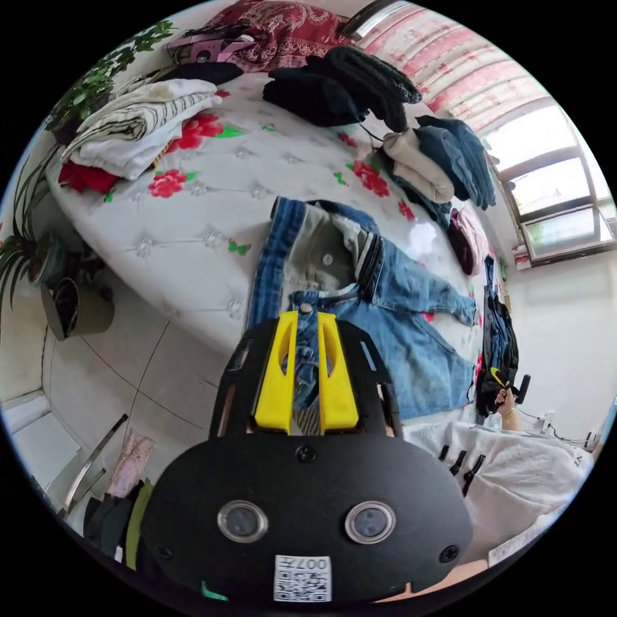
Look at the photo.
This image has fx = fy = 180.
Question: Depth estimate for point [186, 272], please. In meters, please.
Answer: About 0.224 meters

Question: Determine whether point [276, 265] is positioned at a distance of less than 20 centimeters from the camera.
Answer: No

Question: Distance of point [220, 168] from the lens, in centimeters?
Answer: About 25.7 centimeters

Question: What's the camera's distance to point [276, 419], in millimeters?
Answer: About 61 millimeters

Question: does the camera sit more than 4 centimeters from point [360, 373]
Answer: Yes

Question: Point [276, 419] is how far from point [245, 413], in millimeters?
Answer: About 12 millimeters

